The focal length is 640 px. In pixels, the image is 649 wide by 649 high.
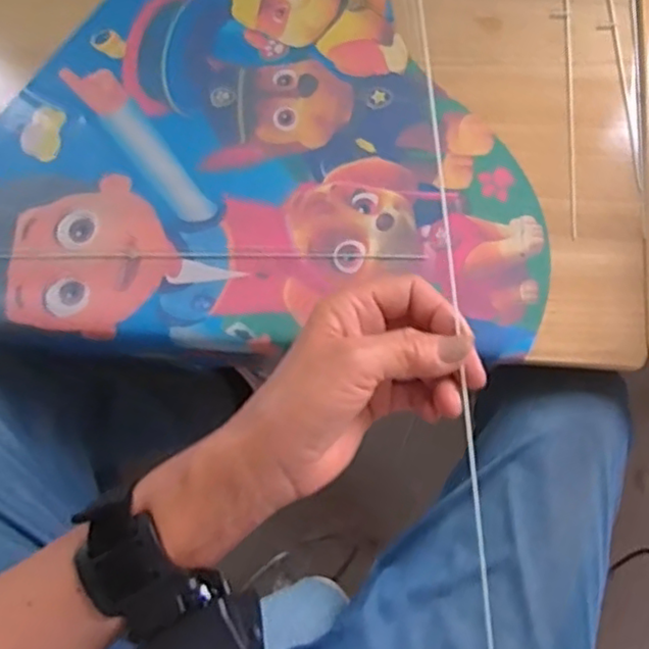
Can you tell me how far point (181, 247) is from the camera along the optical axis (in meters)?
0.525

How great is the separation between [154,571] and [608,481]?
31.4 cm

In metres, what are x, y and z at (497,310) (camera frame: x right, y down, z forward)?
(0.132, -0.012, 0.471)

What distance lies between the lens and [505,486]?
0.468 meters

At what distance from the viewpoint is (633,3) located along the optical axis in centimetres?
49.2

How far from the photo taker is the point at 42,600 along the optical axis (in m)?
0.325

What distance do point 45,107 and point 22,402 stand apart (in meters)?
0.249

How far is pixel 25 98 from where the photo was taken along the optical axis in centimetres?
57.2

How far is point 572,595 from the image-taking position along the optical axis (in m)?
0.451

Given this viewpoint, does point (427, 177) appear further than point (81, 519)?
Yes

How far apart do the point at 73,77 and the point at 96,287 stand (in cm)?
19.1

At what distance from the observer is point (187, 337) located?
0.504 meters

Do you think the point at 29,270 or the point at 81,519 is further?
the point at 29,270

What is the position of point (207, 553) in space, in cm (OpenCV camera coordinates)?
(-5.1, 10.5, 33.9)

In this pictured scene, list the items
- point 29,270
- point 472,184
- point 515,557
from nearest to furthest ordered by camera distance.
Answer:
point 515,557 → point 472,184 → point 29,270

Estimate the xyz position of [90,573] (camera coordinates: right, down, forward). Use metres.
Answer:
(-0.098, 0.106, 0.323)

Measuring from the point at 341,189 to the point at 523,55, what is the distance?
195mm

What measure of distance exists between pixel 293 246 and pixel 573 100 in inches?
10.20

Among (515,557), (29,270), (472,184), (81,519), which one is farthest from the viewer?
(29,270)

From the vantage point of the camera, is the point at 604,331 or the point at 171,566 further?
the point at 604,331

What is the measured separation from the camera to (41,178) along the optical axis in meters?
0.557

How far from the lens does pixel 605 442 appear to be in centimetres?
46.2

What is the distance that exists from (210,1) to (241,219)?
209mm
